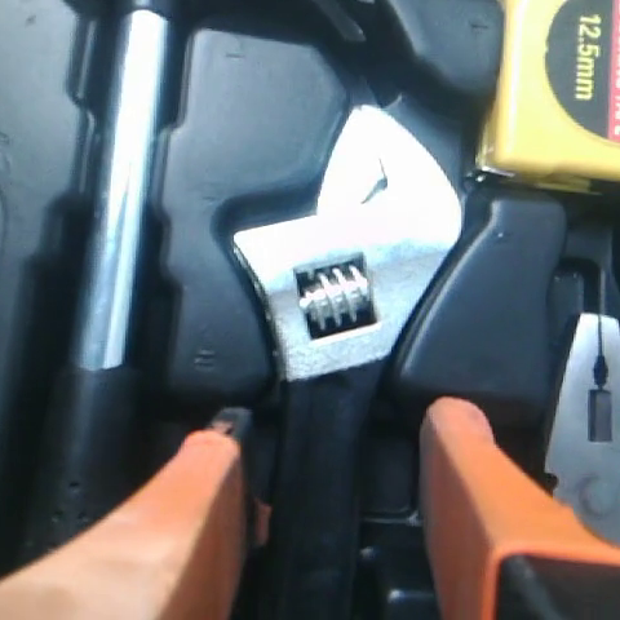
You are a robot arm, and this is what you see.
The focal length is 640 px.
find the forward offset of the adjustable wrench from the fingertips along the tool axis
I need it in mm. 30
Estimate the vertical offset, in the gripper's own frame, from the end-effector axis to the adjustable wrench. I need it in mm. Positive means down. -24
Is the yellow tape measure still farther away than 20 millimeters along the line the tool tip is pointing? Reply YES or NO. YES
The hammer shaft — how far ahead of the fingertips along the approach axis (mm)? 34
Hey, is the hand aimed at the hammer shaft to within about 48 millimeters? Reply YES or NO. NO
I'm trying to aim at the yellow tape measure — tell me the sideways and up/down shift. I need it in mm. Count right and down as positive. 65, -63
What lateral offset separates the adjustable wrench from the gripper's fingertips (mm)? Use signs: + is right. 3
